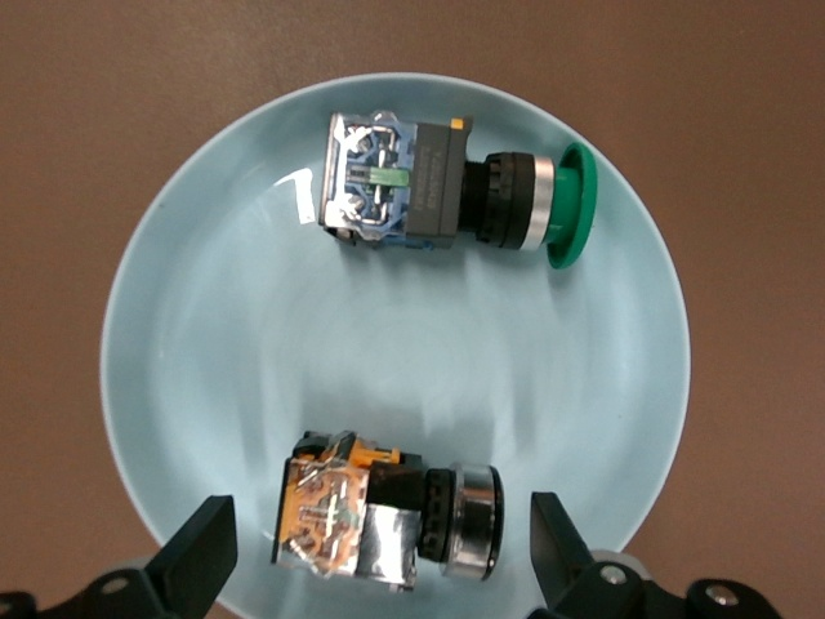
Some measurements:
**Question:** If I'm looking into the lens and want the green cap seen at x=571, y=206 moved next to the orange switch seen at x=374, y=510, do I move it to my left or right?
**Answer:** right

**Question:** With a horizontal ruler's zero at the left edge of the photo, which has the smaller reading, the orange switch seen at x=374, y=510 or the green cap seen at x=571, y=206?
**Answer:** the orange switch

**Question:** Using screen coordinates where y increases downward, is the dy needed to move a cursor from the orange switch seen at x=374, y=510 to the green cap seen at x=571, y=206 negative or positive?
**Answer:** negative

